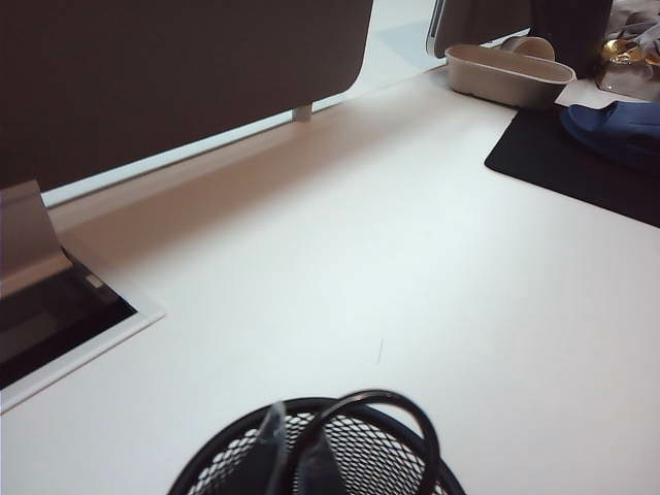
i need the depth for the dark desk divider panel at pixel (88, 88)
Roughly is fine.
About 34 cm.
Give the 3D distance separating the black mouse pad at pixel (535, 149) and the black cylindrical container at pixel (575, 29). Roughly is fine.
Close to 38 cm.
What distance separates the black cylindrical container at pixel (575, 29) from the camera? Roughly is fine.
Around 81 cm.
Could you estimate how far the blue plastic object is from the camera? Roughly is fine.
That's 56 cm.
